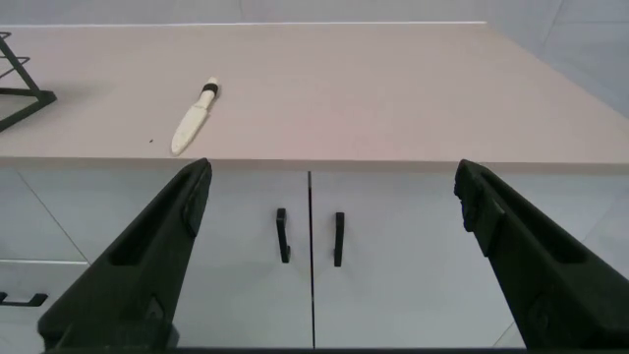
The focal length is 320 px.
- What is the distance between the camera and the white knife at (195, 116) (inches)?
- Around 16.6 inches.
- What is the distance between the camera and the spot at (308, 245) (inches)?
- Around 19.3 inches.
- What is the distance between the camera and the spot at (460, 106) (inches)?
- Around 17.8 inches.
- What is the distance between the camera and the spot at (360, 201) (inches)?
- Around 16.3 inches.
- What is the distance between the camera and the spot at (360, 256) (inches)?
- Around 19.7 inches.
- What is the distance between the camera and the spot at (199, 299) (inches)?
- Around 24.3 inches.
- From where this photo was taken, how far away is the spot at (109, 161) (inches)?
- Looks like 14.8 inches.
